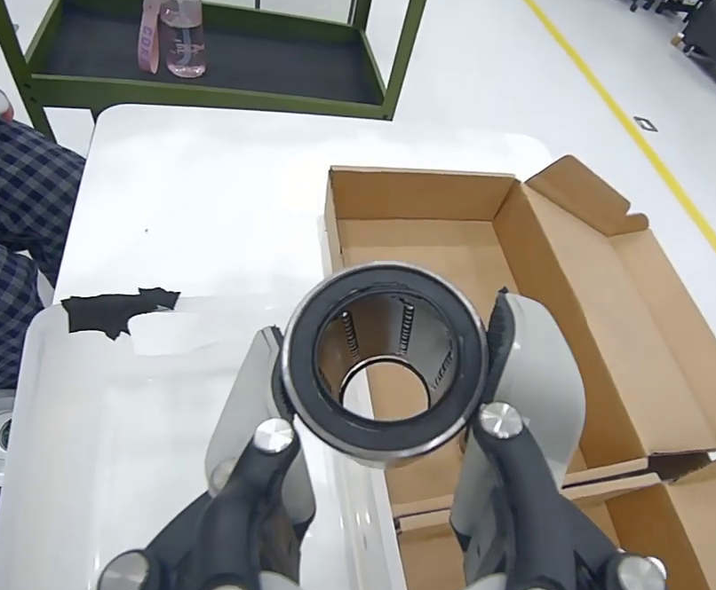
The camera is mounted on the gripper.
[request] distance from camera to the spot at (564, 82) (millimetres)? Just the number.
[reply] 2286
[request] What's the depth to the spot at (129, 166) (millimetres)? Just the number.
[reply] 489
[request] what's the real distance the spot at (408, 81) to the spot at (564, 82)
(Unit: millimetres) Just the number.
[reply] 1020
